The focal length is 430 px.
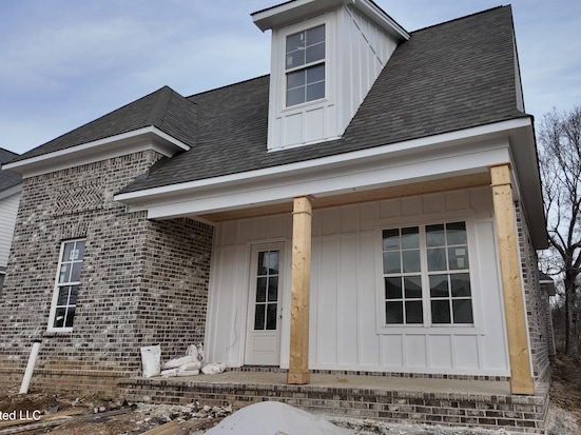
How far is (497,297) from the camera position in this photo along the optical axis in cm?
597

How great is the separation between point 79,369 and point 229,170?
13.8 feet

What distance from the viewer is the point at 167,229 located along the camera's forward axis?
7.71 metres

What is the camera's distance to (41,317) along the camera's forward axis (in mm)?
7971

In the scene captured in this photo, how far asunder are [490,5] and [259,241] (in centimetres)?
695

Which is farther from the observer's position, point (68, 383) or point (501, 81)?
point (68, 383)

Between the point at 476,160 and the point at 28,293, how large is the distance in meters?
8.24

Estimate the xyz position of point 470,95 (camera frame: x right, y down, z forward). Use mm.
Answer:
(2464, -1672, 5857)

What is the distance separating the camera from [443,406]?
430 centimetres

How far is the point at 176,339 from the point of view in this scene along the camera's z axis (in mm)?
7547

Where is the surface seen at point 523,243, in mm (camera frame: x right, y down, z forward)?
(3372, 381, 6204)

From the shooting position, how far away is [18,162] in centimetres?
900

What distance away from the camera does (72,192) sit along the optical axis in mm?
8507

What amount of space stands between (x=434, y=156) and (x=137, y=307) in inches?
202

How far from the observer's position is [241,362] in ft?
25.2

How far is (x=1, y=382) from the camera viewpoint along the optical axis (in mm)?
7813

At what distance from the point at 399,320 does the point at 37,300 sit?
21.9 ft

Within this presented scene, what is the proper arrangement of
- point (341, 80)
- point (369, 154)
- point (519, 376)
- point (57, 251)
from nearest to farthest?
point (519, 376) → point (369, 154) → point (341, 80) → point (57, 251)

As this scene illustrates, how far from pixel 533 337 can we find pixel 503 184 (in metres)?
2.40

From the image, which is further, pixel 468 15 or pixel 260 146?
pixel 468 15

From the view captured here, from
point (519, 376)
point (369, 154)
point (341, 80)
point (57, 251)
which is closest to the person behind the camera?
point (519, 376)

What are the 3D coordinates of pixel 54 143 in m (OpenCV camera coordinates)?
(-5.16, -1.61, 9.32)
